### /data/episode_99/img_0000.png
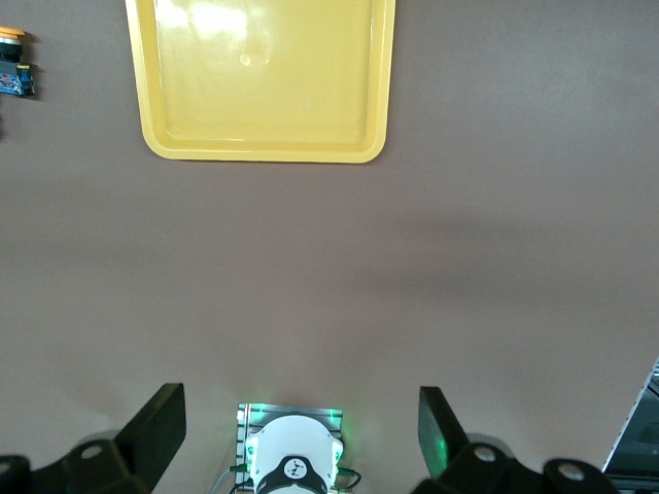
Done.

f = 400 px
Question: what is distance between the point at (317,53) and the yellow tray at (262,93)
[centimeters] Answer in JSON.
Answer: {"answer_cm": 9.3}

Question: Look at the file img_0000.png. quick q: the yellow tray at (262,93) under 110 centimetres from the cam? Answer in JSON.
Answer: {"answer": true}

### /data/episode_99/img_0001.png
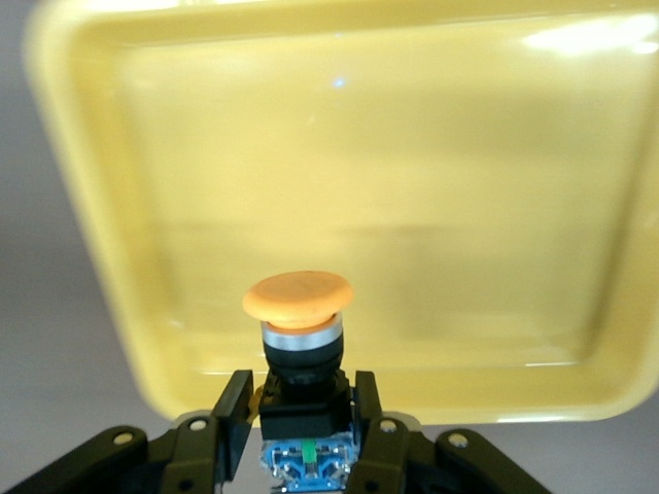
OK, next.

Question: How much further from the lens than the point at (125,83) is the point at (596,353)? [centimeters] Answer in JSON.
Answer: {"answer_cm": 5.8}

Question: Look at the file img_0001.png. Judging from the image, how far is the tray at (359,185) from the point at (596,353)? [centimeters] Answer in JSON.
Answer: {"answer_cm": 20.1}

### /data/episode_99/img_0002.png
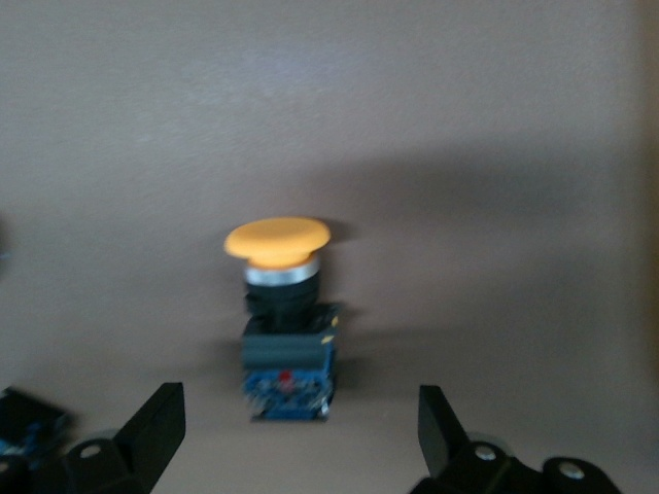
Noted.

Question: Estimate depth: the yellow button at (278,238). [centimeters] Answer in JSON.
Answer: {"answer_cm": 15.0}

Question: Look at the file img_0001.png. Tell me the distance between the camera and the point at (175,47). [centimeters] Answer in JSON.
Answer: {"answer_cm": 20.4}

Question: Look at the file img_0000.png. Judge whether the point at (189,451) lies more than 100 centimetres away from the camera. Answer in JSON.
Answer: {"answer": false}

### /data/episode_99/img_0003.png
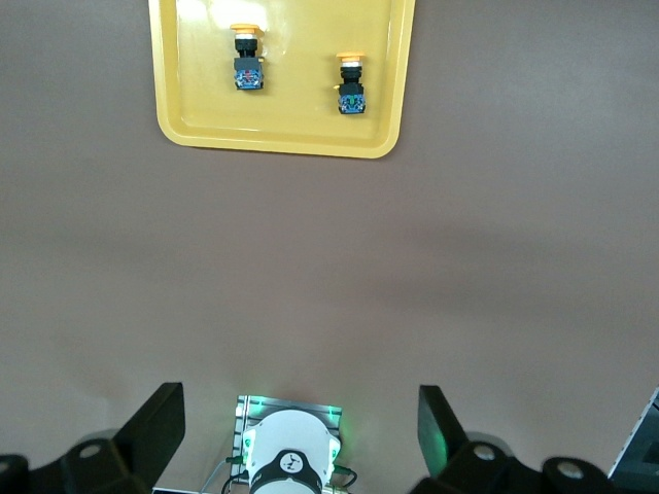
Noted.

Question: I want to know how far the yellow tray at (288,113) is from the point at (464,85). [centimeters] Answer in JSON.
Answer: {"answer_cm": 25.1}

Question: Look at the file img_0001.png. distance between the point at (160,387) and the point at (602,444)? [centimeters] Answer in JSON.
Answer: {"answer_cm": 33.3}

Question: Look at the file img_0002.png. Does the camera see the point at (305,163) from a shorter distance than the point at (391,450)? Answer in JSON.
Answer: {"answer": true}

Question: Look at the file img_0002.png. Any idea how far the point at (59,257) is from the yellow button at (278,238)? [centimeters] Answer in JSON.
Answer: {"answer_cm": 11.3}

